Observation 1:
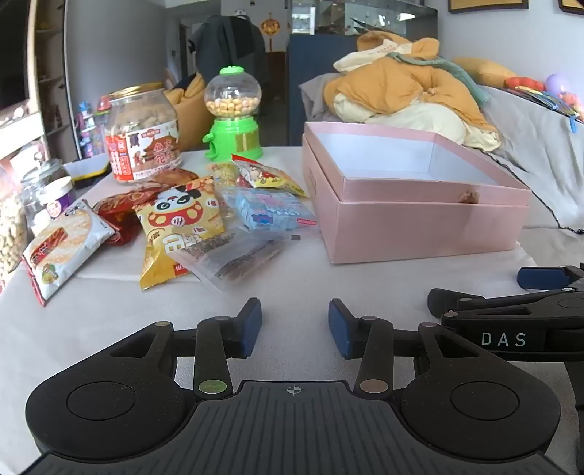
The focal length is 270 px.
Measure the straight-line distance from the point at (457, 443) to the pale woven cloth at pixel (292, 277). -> 6.3 inches.
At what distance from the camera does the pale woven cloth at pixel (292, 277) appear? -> 7.5 inches.
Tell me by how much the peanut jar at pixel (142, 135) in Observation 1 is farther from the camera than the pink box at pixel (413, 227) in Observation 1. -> 4.8 inches.
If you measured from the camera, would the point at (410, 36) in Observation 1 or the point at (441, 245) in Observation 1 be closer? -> The point at (441, 245) in Observation 1.
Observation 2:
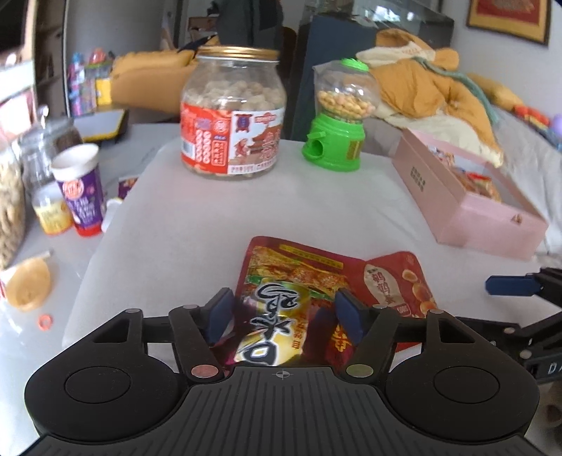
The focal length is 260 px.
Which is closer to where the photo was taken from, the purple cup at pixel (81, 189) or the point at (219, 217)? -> The point at (219, 217).
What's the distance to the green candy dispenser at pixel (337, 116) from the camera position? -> 12.0 inches.
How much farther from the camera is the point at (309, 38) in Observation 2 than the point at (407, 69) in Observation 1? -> 10.5 inches.
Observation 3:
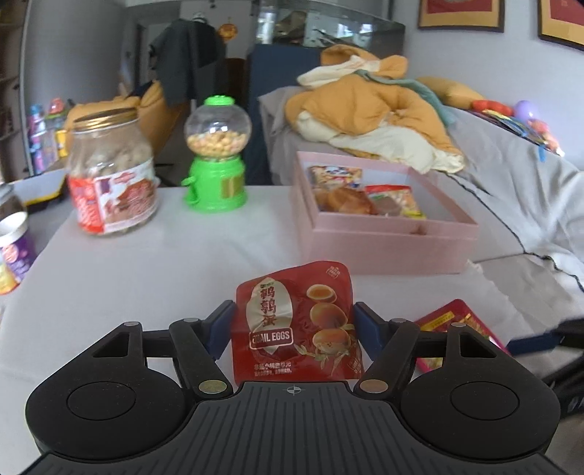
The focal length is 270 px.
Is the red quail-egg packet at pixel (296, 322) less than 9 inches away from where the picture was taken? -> Yes.
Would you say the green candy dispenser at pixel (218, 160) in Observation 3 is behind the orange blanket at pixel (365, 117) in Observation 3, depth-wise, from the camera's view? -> No.
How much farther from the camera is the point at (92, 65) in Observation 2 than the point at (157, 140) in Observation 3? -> 22.1 inches.
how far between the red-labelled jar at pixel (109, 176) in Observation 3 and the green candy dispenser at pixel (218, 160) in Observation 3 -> 5.5 inches.
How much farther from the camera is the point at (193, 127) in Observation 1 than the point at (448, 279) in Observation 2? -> 47.2 inches.
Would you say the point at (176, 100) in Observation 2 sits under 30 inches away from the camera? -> No.
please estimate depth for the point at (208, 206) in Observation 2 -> 9.3 inches.
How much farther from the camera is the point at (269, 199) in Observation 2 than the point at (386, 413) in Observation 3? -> 8.2 inches.
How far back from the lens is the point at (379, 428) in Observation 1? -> 1.8 inches.
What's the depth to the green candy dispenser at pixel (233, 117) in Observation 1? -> 14.4 inches.
